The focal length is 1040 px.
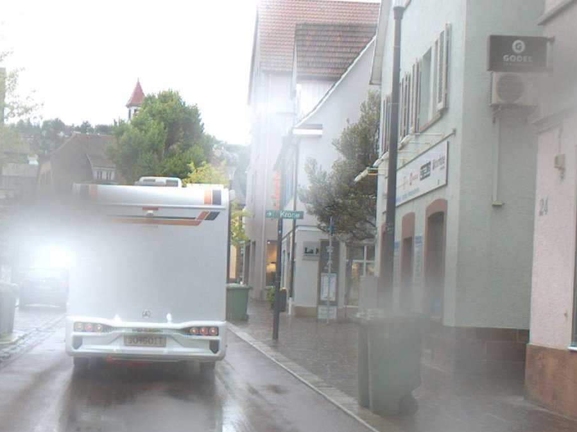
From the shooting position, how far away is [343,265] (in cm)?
3713

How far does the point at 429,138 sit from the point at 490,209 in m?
3.08

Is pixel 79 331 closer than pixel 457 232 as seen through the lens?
Yes

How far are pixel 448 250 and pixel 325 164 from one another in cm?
1978

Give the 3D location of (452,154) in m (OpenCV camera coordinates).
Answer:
(2.70, -0.96, 17.59)

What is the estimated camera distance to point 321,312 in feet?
112

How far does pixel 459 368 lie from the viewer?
1661 centimetres

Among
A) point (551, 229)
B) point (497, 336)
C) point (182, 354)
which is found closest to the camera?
point (551, 229)

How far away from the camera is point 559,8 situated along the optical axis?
13034 millimetres

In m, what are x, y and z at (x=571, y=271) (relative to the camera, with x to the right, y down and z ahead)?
(3.23, 0.62, 12.27)

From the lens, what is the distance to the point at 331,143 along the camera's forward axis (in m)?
37.3

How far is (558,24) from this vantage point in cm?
1322

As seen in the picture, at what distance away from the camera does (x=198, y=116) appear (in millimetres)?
55061

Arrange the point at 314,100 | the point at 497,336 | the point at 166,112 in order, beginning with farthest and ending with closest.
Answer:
the point at 166,112 > the point at 314,100 > the point at 497,336

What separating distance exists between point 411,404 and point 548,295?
2.57 meters

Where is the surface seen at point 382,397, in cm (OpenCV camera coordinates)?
(103, 190, 1141)

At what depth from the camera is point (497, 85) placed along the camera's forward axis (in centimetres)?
1657

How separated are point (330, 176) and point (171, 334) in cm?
1932

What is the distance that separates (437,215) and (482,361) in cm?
328

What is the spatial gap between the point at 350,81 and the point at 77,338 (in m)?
25.0

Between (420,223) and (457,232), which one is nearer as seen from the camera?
(457,232)

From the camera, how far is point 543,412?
11897 millimetres

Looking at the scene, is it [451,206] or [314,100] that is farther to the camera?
[314,100]
